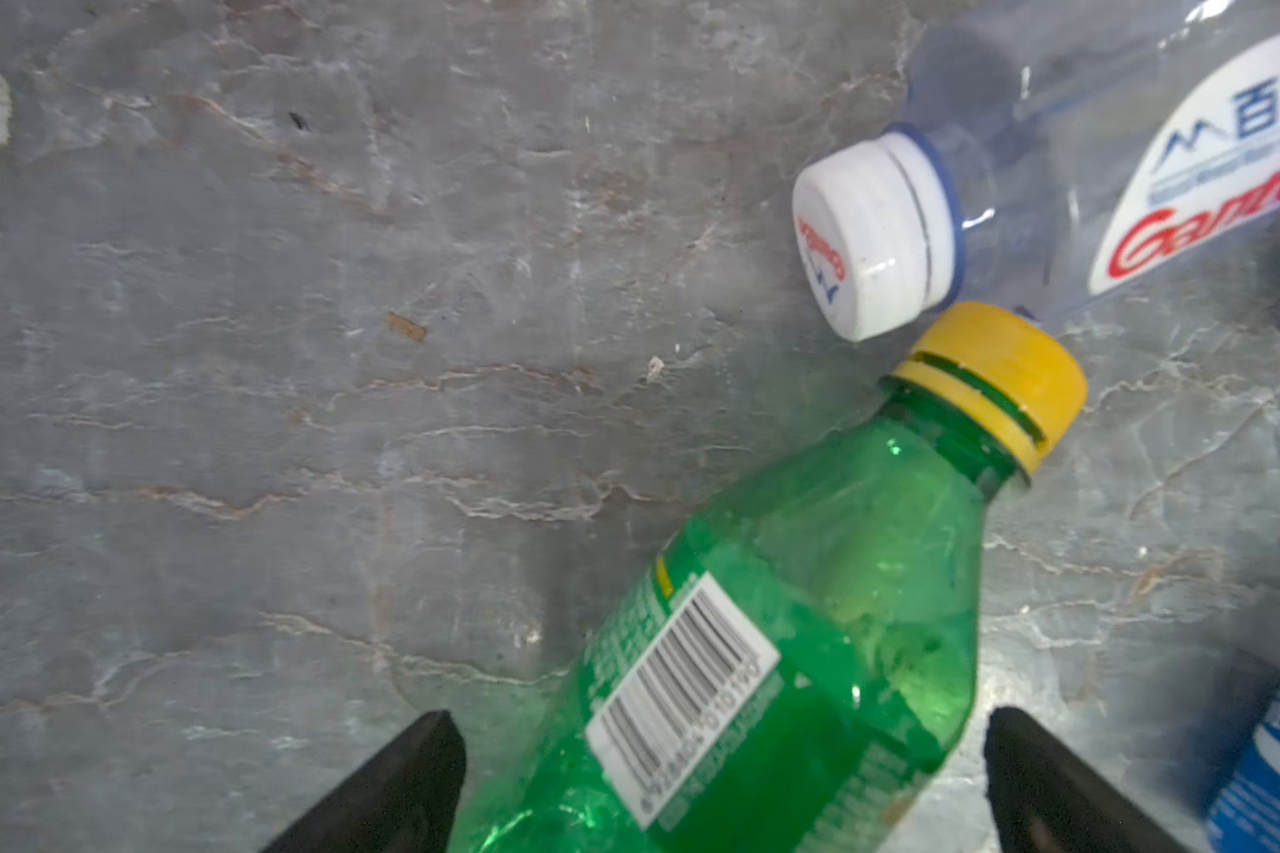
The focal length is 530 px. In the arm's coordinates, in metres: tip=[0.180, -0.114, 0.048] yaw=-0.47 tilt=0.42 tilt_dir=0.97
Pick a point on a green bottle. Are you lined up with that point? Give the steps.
Green bottle: at (762, 716)
Spot straight below the gripper: (707, 749)
Gap right in the image ≈ 0.007 m
Gap up in the image ≈ 0.016 m
Image right, in the arm's axes = (cos(yaw), sin(yaw)) = (cos(-0.47), sin(-0.47)) = (0.892, -0.453)
Image up, in the arm's axes = (-sin(yaw), cos(yaw)) = (0.453, 0.892)
Move = gap right × image right + gap up × image up = 0.007 × (0.892, -0.453) + 0.016 × (0.453, 0.892) = (0.013, 0.011) m
Target = tip + move = (0.180, -0.114) + (0.013, 0.011) = (0.193, -0.103) m
Distance to move = √(0.013² + 0.011²) = 0.017 m
Lined up (within 0.02 m)? 0.017 < 0.02, so yes
